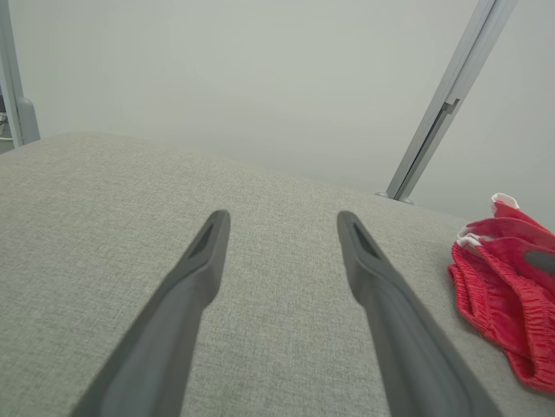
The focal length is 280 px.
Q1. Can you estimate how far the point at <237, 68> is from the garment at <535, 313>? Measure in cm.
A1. 65.2 centimeters

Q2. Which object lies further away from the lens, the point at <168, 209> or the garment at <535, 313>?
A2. the point at <168, 209>

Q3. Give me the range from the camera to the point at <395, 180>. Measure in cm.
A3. 72.1 centimeters

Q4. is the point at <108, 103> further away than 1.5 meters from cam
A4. no

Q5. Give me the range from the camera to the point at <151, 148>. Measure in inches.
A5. 16.5 inches

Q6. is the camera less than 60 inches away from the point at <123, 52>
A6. yes

